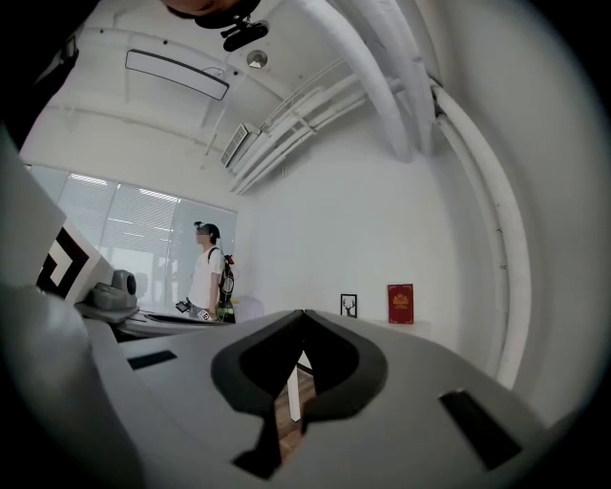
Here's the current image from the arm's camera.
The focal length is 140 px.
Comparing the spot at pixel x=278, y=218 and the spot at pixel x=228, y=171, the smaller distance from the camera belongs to the spot at pixel x=278, y=218.
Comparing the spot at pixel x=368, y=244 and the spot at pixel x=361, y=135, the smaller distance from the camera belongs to the spot at pixel x=368, y=244.
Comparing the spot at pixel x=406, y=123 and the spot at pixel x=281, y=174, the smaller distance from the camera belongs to the spot at pixel x=406, y=123.
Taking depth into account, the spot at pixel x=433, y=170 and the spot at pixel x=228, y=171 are 3.2 m apart.
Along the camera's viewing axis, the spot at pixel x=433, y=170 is 0.8 m out.
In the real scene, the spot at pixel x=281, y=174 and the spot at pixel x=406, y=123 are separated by 1.9 m, point to point.
